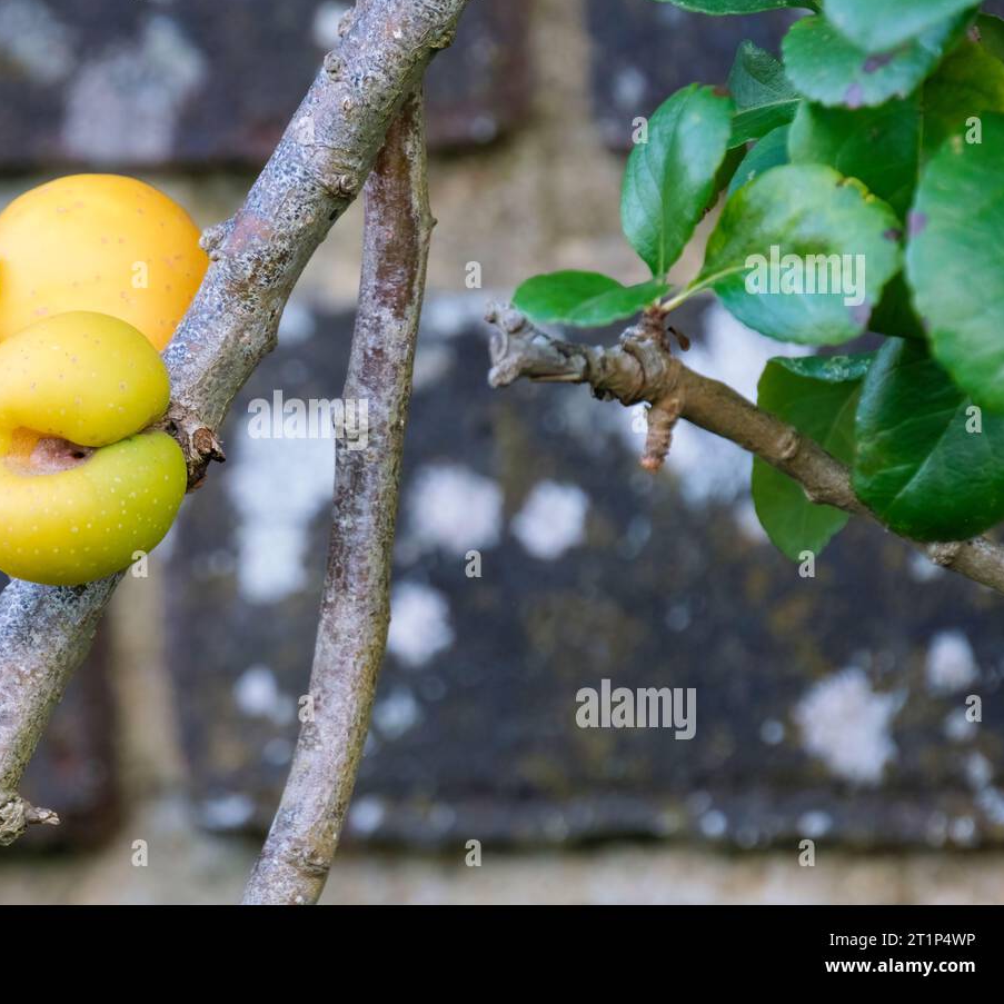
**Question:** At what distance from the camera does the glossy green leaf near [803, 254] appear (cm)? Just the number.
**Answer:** 28.5

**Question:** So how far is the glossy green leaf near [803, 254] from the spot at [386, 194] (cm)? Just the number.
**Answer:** 7.5

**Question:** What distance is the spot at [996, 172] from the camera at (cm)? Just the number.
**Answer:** 27.6

